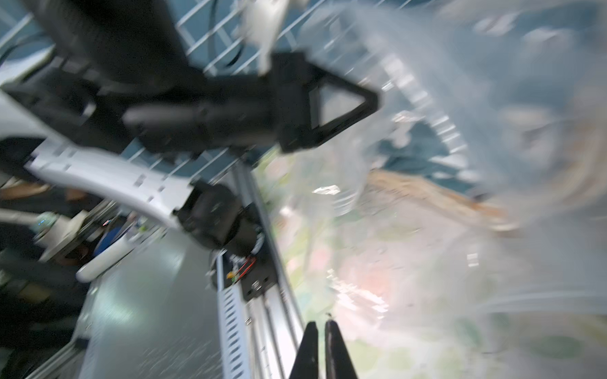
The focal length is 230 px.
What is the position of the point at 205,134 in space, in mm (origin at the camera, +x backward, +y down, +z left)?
(-193, -41, 79)

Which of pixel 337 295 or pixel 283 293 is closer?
pixel 337 295

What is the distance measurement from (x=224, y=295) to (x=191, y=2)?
21.23 inches

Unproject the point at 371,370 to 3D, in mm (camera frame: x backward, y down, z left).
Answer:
(-251, 193, -78)

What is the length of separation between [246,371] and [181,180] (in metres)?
0.277

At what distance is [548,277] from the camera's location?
0.720 feet

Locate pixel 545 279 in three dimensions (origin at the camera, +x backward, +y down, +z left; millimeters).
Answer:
(-219, 86, -249)

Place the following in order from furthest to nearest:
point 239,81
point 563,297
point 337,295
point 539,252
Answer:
point 337,295, point 539,252, point 563,297, point 239,81

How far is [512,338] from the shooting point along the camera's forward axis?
20.8 centimetres

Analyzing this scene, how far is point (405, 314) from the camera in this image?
0.265 metres

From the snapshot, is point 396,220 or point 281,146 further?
point 396,220

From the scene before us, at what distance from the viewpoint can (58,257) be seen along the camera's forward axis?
2.816 ft

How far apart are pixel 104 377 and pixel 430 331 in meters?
0.614

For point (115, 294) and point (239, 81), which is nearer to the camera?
point (239, 81)

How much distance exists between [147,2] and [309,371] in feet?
0.634

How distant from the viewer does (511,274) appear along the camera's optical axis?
0.773 ft

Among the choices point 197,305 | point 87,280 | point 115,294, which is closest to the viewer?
point 197,305

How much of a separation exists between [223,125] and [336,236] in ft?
0.836

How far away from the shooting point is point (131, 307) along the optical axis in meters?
0.553

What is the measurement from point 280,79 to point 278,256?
30.9 cm

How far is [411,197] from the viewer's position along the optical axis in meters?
0.346

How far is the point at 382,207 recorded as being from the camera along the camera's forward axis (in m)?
0.363

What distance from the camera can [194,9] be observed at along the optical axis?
49.1 centimetres
